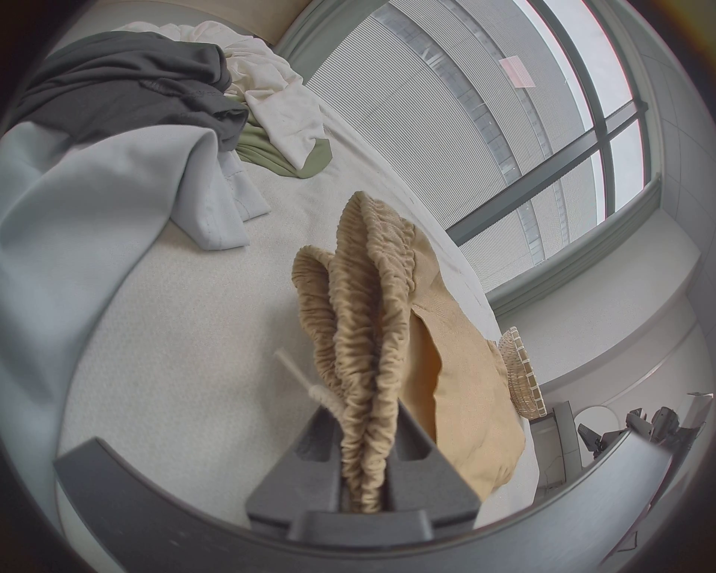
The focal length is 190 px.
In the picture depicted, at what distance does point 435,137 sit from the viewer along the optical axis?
89.2 centimetres

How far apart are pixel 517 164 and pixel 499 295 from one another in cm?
108.0

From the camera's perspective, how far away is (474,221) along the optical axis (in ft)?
3.903

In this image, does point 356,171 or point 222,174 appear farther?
point 356,171

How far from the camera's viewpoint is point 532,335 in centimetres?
138.7

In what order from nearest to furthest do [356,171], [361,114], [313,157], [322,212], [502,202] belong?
[322,212], [313,157], [356,171], [361,114], [502,202]

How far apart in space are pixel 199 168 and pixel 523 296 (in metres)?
2.131

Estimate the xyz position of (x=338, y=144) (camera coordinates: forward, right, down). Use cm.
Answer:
(32.2, -3.6, -27.6)

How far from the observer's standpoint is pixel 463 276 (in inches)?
23.29

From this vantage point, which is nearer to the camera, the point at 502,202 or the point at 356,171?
the point at 356,171

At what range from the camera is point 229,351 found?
0.066 meters

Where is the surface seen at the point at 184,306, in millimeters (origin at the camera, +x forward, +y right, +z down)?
(60, -68, 8)

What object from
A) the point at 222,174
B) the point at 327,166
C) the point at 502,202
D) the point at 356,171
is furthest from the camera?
the point at 502,202

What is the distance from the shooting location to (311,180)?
0.187 meters

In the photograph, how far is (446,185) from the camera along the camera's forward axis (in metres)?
1.096

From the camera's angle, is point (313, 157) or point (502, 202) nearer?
point (313, 157)

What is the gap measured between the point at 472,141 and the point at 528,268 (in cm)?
121.3

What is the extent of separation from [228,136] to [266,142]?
61 mm

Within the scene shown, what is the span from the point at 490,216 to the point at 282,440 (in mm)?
1497

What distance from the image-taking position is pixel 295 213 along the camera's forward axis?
0.138 m

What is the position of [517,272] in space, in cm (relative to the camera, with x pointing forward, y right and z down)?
(142.5, 143.4, -12.9)

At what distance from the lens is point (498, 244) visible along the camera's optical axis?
1267 mm

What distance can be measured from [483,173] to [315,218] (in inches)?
55.07
